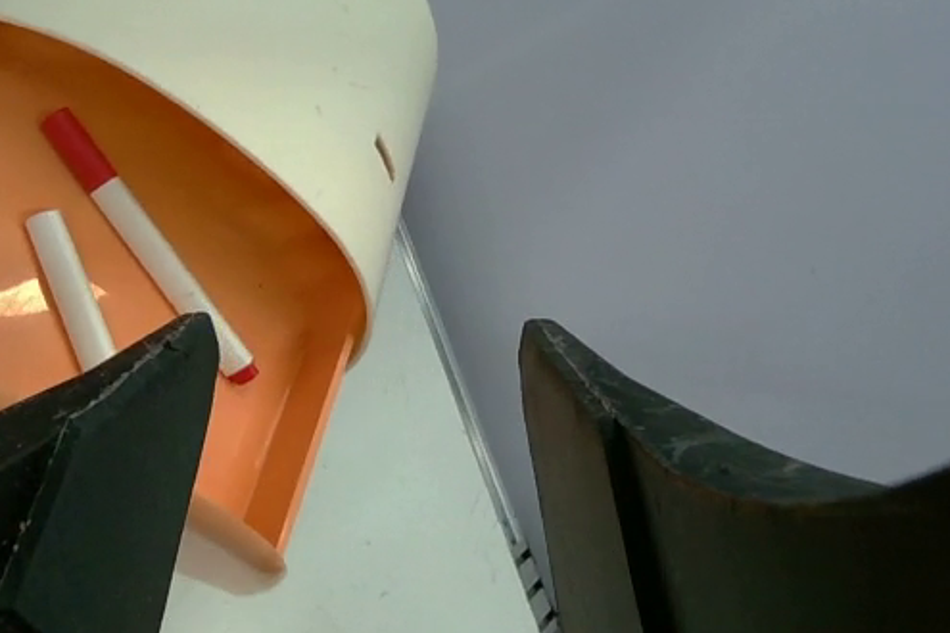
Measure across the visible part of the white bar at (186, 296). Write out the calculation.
Physical span: about 8.7 cm
Edge pixels: (102, 184), (242, 370)
Span in the image = sqrt((242 - 102)^2 + (370 - 184)^2) = 233 px
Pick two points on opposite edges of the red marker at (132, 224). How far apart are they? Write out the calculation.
Physical span: about 12.2 cm
Edge pixels: (52, 115), (248, 381)
Span in the image = sqrt((248 - 52)^2 + (381 - 115)^2) = 330 px
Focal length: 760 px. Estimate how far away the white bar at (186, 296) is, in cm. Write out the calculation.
Distance from the camera = focal length * physical span / span in the image = 760 * 8.7 / 233 = 28.4 cm
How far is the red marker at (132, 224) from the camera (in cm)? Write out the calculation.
Distance from the camera = focal length * physical span / span in the image = 760 * 12.2 / 330 = 28.1 cm
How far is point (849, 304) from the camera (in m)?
0.510
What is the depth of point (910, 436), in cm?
50.1
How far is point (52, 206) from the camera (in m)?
0.265
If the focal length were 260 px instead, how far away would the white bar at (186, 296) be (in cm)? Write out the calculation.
Distance from the camera = focal length * physical span / span in the image = 260 * 8.7 / 233 = 9.7 cm
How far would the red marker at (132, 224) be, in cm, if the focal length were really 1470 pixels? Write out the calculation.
Distance from the camera = focal length * physical span / span in the image = 1470 * 12.2 / 330 = 54.3 cm
